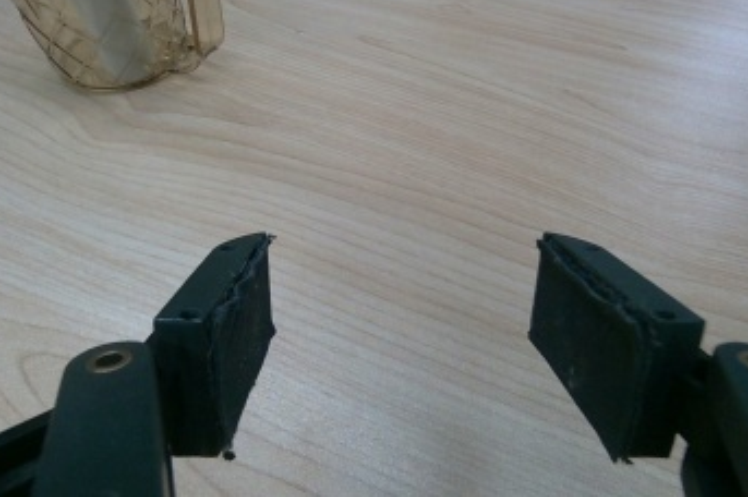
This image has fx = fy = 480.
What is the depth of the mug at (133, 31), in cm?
21.5
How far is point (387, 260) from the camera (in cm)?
17.9
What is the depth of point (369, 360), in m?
0.155
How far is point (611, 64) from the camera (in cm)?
26.0
